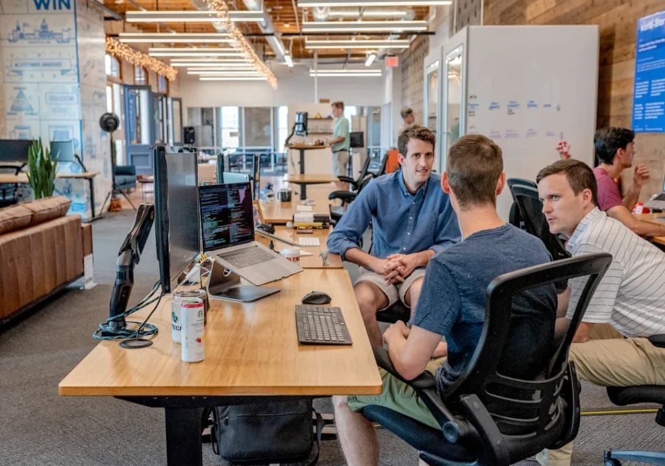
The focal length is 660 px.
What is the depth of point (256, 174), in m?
4.934
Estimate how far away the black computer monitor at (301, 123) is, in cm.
814.1
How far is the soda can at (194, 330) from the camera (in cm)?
166.4
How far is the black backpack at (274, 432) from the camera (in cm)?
230.3
